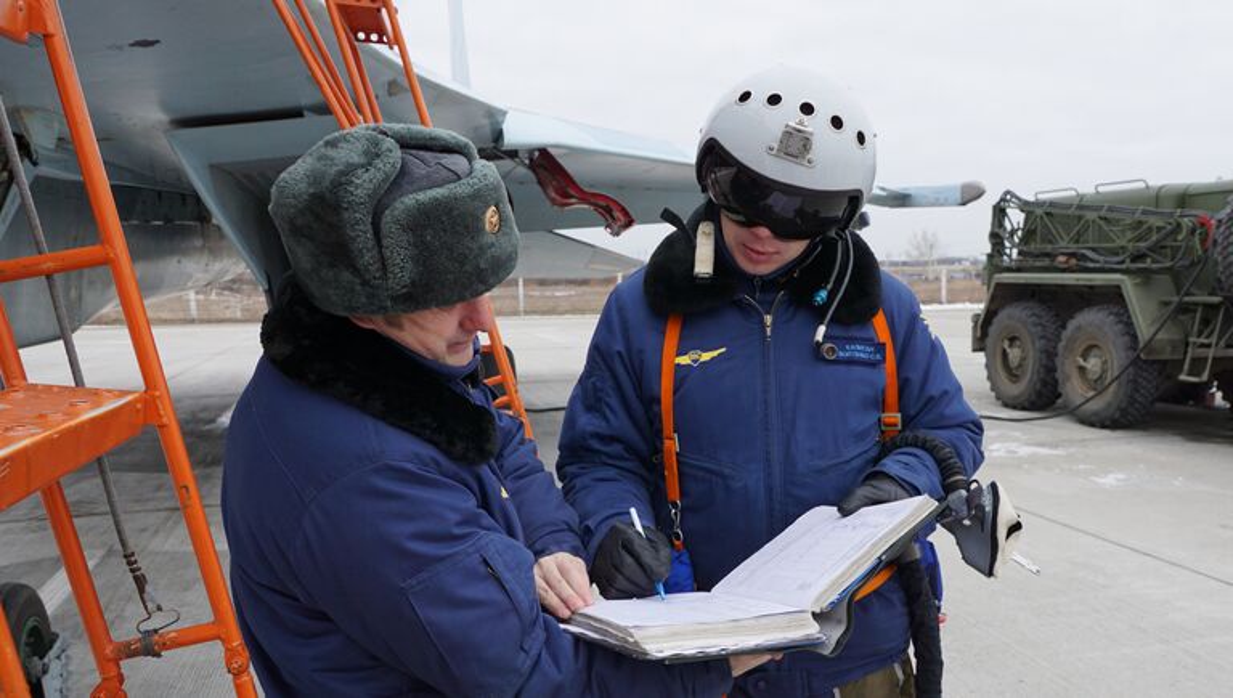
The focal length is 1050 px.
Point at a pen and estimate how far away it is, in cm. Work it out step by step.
Location: (644, 535)
Endpoints: (631, 507), (663, 600)
Size in the image = sqrt((663 - 631)**2 + (600 - 507)**2) = 98 px
Actual size ~ 13.9 cm
Depth = focal length * actual size / size in the image = 1050 * 13.9 / 98 = 148.9 cm
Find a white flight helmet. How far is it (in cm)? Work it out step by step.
Location: (789, 153)
Endpoints: (707, 124), (872, 183)
Size in the image = sqrt((872 - 707)**2 + (183 - 124)**2) = 175 px
Actual size ~ 26.4 cm
Depth = focal length * actual size / size in the image = 1050 * 26.4 / 175 = 158.4 cm
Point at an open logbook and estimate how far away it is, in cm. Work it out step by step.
Location: (763, 589)
Endpoints: (583, 637), (936, 509)
Size in the image = sqrt((936 - 583)**2 + (637 - 509)**2) = 375 px
Actual size ~ 45.1 cm
Depth = focal length * actual size / size in the image = 1050 * 45.1 / 375 = 126.3 cm
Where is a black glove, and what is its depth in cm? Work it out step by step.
Location: (631, 562)
Endpoints: (594, 581), (668, 543)
Size in the image = sqrt((668 - 594)**2 + (581 - 543)**2) = 83 px
Actual size ~ 11.3 cm
Depth = focal length * actual size / size in the image = 1050 * 11.3 / 83 = 143.0 cm
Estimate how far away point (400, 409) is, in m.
1.121
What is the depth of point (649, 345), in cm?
165.9
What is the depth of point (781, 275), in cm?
164.6
